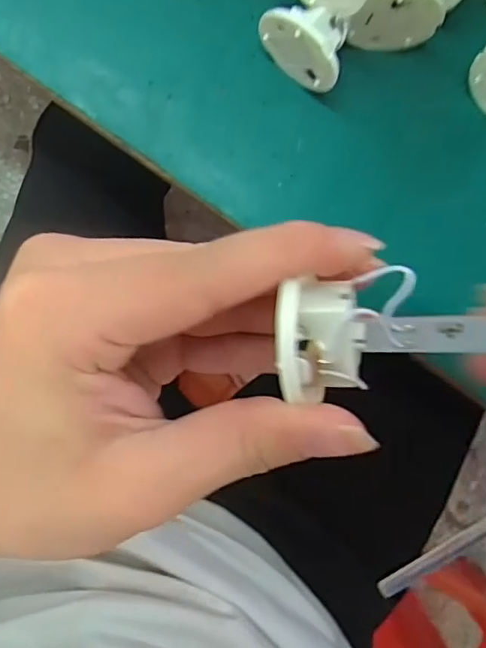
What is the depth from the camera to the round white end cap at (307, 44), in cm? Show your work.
Opposite edges: (257, 30), (347, 30)
Real size across the view: about 3.7 cm
Size in the image = 347 - 257 = 90 px
Focal length: about 550 px
Depth = focal length * real size / size in the image = 550 * 3.7 / 90 = 22.6 cm
